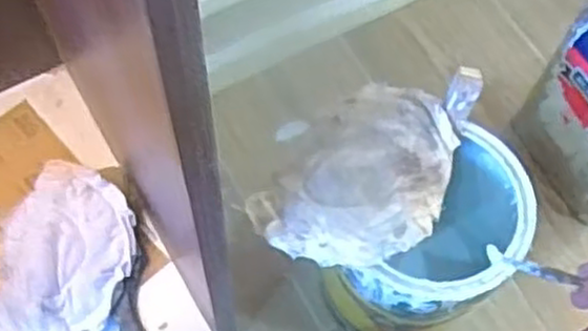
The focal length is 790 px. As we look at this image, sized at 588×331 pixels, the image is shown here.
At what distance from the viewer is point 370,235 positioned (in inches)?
24.20

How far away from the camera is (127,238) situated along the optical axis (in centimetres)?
72.2

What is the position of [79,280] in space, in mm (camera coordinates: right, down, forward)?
(-190, 102, 700)

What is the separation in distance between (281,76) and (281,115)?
48 mm

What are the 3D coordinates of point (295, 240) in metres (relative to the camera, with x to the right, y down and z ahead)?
(0.002, 0.060, 0.630)

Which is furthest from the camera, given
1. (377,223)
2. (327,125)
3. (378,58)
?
(378,58)

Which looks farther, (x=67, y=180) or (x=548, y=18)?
(x=548, y=18)

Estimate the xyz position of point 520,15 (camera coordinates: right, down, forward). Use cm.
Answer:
(28.1, -18.6, 97.4)

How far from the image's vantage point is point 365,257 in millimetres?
613

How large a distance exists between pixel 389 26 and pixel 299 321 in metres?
0.393

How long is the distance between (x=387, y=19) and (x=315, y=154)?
373 millimetres

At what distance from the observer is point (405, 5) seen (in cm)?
98.8

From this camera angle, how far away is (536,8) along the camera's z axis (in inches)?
38.35

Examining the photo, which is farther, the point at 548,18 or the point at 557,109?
the point at 548,18

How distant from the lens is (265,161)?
889 mm

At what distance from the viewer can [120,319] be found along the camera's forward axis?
708mm

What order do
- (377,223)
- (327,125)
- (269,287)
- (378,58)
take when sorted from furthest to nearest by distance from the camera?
(378,58)
(269,287)
(327,125)
(377,223)

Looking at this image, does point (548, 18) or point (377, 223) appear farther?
point (548, 18)

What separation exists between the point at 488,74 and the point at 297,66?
0.230m

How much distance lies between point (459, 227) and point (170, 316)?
316mm

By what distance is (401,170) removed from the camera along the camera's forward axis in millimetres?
623

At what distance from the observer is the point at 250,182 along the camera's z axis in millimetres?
875

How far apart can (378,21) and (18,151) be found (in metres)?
0.451
